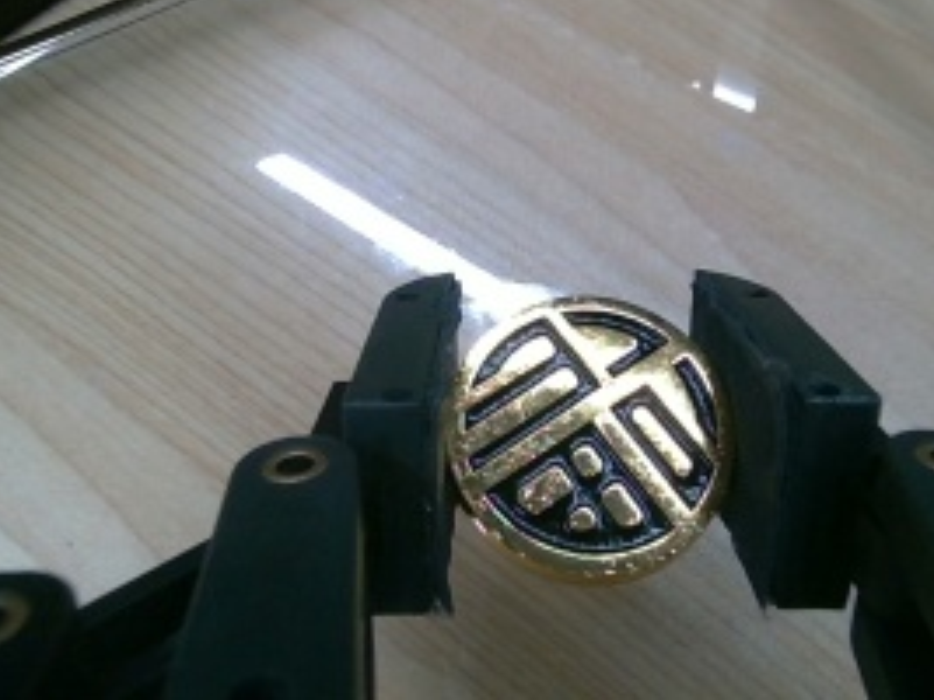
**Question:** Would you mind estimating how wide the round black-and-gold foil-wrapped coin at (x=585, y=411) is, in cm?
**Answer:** about 2.7 centimeters

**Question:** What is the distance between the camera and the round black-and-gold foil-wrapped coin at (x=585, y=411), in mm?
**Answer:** about 74 millimeters

